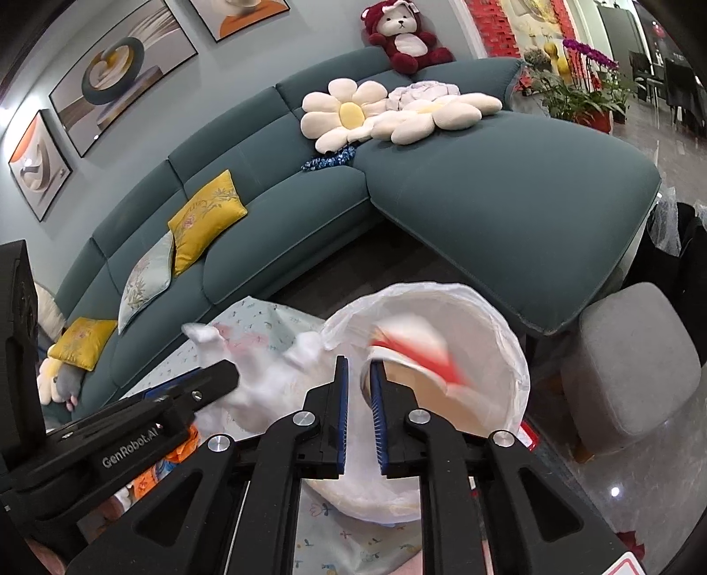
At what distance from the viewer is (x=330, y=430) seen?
0.248ft

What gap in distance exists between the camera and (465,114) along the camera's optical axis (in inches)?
25.40

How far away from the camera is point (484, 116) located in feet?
2.38

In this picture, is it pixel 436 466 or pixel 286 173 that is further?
pixel 286 173

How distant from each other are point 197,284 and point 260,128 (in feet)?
2.99

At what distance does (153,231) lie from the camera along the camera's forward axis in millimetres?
1173

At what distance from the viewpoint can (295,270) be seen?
97.1cm

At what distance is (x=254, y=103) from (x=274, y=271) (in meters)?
1.01

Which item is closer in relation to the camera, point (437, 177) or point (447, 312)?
point (447, 312)

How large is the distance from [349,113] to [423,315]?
126.7 centimetres

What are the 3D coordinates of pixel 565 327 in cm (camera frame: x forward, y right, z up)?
(36.0, 35.3, -5.1)

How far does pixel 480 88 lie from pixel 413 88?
1.250 ft

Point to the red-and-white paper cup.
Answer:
(410, 349)

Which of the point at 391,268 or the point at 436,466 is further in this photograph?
the point at 391,268

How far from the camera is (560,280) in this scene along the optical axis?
1.140ft

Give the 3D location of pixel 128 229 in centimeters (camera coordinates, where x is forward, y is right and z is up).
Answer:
(114.9, -131.7, 39.2)

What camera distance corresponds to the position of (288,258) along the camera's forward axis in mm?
907

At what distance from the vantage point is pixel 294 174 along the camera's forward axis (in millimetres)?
1224
